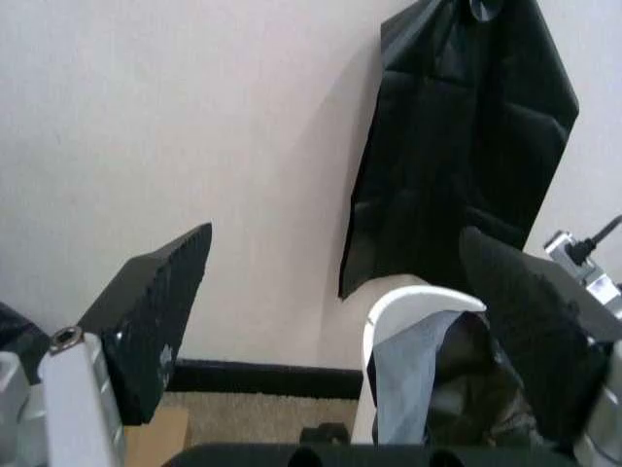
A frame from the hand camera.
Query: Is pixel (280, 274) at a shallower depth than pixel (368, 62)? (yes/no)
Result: No.
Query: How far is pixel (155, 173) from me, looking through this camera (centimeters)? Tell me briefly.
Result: 42.1 cm from the camera.
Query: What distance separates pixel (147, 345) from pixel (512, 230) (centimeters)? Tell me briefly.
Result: Straight line: 50.2 cm.
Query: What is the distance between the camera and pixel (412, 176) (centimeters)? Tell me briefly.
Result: It's about 44.1 cm away.
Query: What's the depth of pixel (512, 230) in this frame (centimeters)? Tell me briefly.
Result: About 45.4 cm from the camera.
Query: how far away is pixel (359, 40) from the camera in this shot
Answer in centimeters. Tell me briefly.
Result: Somewhere near 40.1 cm.
